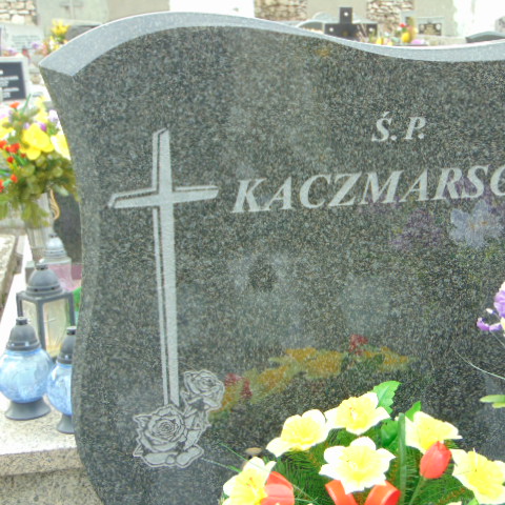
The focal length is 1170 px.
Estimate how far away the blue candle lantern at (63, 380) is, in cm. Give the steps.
Opposite edges: (69, 327), (67, 433)
Real span ≈ 21.1 cm
Span in pixels = √((69 - 67)² + (433 - 327)²) = 106 px
Depth = focal length × real span / span in pixels = 1170 × 21.1 / 106 = 232.9 cm
